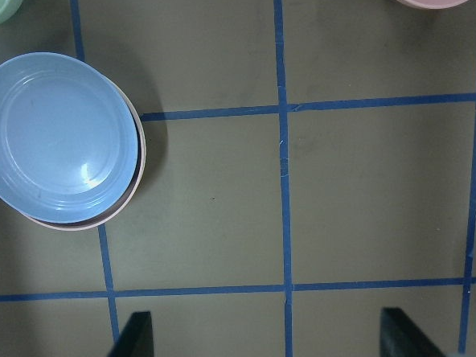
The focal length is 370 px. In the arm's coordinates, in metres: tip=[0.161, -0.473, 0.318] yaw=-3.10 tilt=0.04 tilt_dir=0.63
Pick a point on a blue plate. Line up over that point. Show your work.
Blue plate: pixel (59, 145)
Spot straight below the gripper: (256, 196)
Error right in the image ≈ -0.248 m
Error up in the image ≈ 0.072 m
Image right, in the arm's axes = (cos(yaw), sin(yaw)) = (cos(-3.10), sin(-3.10)) = (-0.999, -0.042)
Image up, in the arm's axes = (-sin(yaw), cos(yaw)) = (0.042, -0.999)
Move = error right × image right + error up × image up = -0.248 × (-0.999, -0.042) + 0.072 × (0.042, -0.999) = (0.251, -0.062) m
Goal = tip + move = (0.161, -0.473) + (0.251, -0.062) = (0.412, -0.535) m
Distance to move = √(0.251² + (-0.062)²) = 0.259 m
Lined up before the move (within 0.02 m)? 0.259 ≥ 0.02, so no
